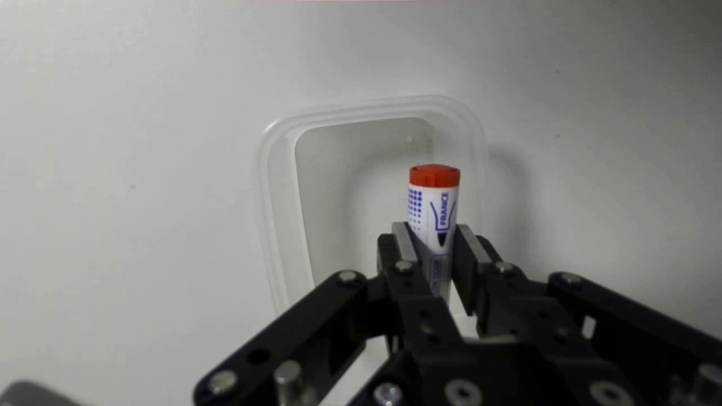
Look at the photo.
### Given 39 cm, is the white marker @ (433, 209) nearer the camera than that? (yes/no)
Yes.

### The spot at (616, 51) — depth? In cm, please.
23.3 cm.

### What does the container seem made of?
Clear plastic

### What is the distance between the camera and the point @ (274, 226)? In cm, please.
25.5 cm.

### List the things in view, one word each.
Marker, container, gripper, surface

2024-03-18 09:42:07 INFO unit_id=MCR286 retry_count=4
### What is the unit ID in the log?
The unit ID is MCR286.

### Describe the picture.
A black robotic gripper holds a white marker with a red end above a clear container on a pale surface.

